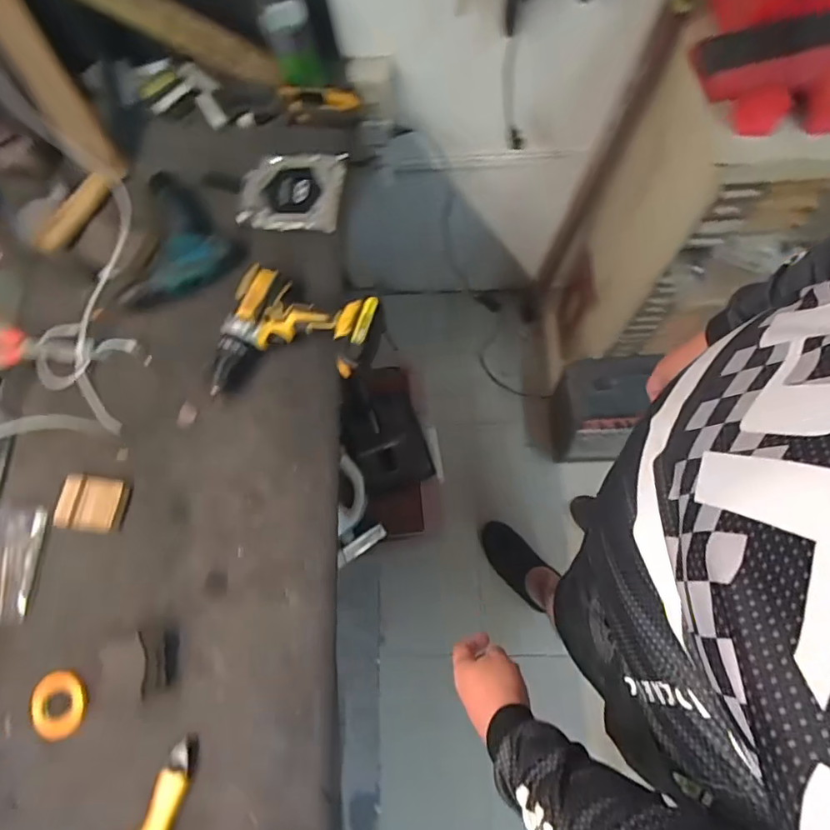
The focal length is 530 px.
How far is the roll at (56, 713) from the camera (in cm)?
63.7
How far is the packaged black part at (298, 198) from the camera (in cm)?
85.9
